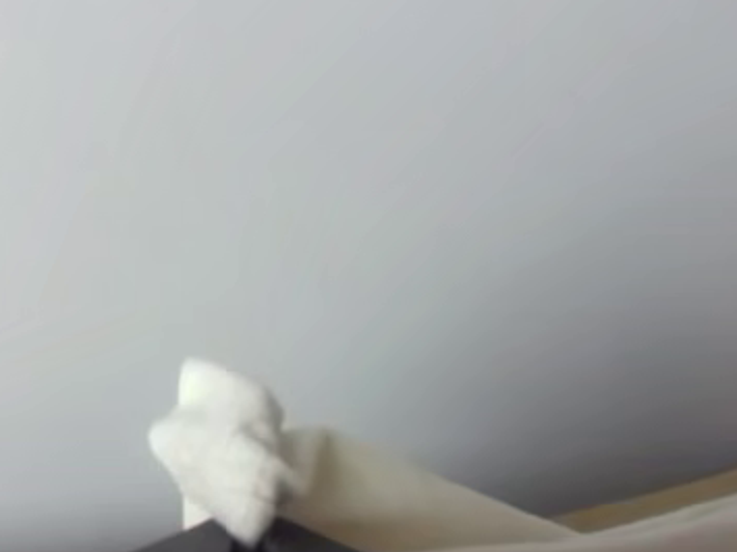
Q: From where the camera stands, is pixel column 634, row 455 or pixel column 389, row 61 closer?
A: pixel column 389, row 61
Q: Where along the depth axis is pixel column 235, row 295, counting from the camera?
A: 34.1cm
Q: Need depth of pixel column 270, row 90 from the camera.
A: 31.6cm
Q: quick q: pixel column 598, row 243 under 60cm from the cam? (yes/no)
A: yes
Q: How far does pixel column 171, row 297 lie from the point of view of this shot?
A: 33.4cm
